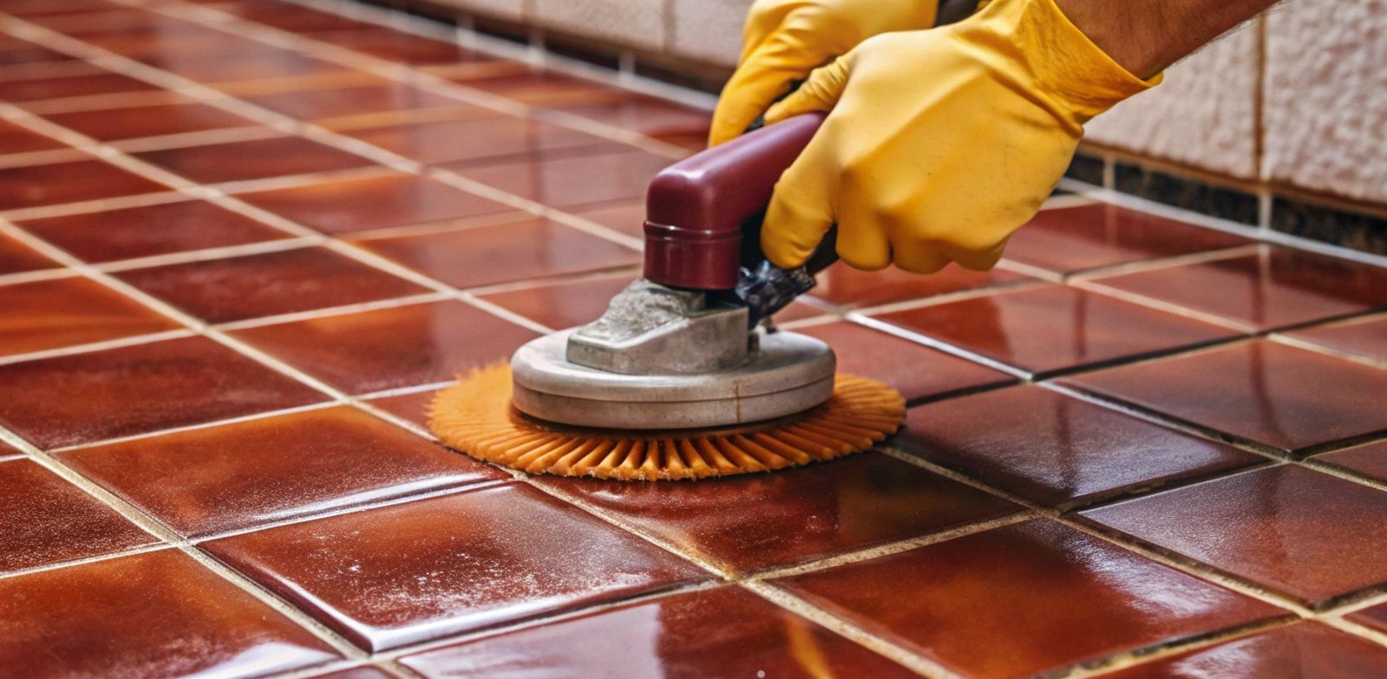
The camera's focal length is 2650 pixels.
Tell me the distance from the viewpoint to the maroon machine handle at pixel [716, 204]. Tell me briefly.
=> I'd estimate 1.11 metres.
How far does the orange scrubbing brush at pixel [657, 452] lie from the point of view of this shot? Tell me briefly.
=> The depth is 1.14 metres.
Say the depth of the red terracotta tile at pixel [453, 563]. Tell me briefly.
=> Approximately 1.04 metres.
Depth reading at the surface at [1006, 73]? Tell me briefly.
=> Close to 1.08 metres.
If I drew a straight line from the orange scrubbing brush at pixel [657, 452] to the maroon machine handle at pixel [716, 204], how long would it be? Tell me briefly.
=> About 0.11 metres.
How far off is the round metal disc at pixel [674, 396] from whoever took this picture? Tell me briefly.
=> Around 1.13 metres.
